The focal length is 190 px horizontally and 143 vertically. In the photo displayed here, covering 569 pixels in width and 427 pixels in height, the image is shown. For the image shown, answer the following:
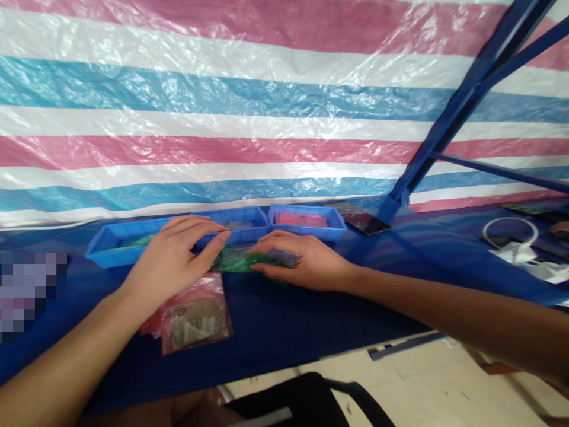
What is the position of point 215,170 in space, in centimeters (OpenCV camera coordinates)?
(-16.5, -13.7, 44.7)

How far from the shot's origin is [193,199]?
18.33 inches

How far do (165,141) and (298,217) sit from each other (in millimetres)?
348

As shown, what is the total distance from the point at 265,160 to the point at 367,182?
0.320 meters

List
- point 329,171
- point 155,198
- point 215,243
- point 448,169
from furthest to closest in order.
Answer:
point 448,169 > point 329,171 > point 155,198 > point 215,243

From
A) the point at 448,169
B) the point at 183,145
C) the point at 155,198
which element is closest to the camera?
the point at 183,145

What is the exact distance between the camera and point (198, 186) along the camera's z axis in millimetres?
453

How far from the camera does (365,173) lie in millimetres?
578

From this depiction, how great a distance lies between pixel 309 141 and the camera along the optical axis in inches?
19.03

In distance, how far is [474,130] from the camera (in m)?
0.548

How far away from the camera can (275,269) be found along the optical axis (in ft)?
0.827

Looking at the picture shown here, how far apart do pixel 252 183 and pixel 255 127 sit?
6.61 inches

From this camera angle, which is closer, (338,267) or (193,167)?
(338,267)

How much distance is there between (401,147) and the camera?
0.528 metres

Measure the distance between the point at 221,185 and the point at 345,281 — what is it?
38.8cm

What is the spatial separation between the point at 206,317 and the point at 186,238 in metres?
0.136

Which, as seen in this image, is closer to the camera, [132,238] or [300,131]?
[132,238]

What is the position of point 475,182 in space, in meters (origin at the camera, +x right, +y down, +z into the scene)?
(0.666, -0.146, 0.761)

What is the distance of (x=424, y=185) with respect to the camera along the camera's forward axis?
66.9 cm

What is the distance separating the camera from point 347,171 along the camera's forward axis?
0.564m

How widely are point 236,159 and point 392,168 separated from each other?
1.406 feet

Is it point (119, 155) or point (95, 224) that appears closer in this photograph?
point (119, 155)

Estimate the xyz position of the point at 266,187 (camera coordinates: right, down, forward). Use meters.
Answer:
(-0.052, -0.094, 0.530)
